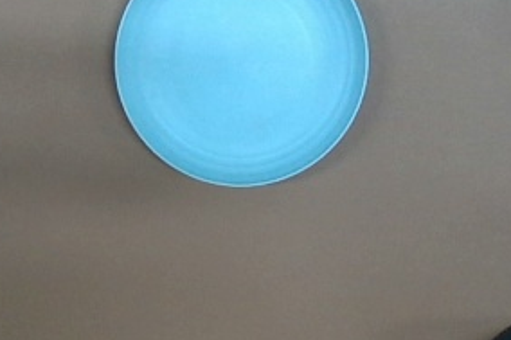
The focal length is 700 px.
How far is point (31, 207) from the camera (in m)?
0.611
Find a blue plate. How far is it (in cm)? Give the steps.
Location: (240, 60)
Opposite edges: (114, 60), (369, 60)
Size in pixels = 369 - 114 = 255 px
Actual size ~ 20.3 cm
Depth = focal length * actual size / size in pixels = 700 * 20.3 / 255 = 55.7 cm
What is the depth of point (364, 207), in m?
0.594
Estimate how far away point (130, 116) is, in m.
0.563
